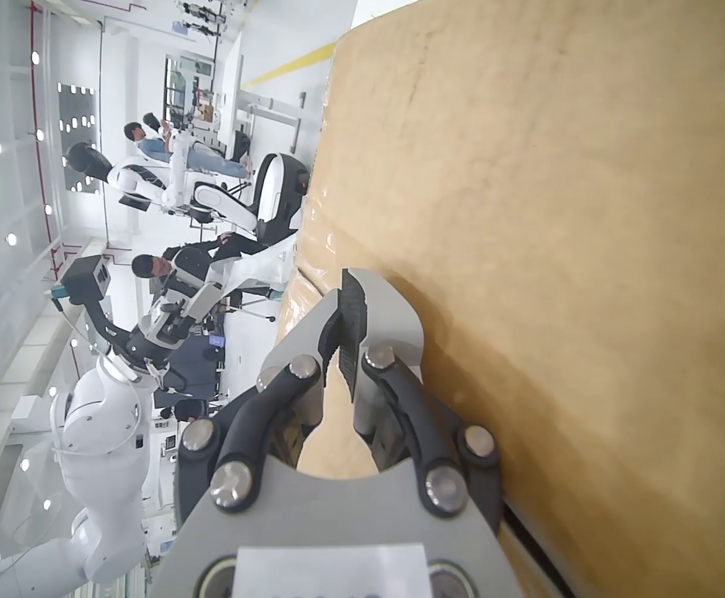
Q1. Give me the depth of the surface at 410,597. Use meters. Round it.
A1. approximately 0.04 m

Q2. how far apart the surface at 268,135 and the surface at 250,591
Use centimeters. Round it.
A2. approximately 368 cm

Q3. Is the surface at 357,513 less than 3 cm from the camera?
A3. no

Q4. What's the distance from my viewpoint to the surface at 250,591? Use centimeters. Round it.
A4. approximately 4 cm

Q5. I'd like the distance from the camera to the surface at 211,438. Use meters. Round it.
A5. approximately 0.07 m

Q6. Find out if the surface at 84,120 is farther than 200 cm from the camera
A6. yes

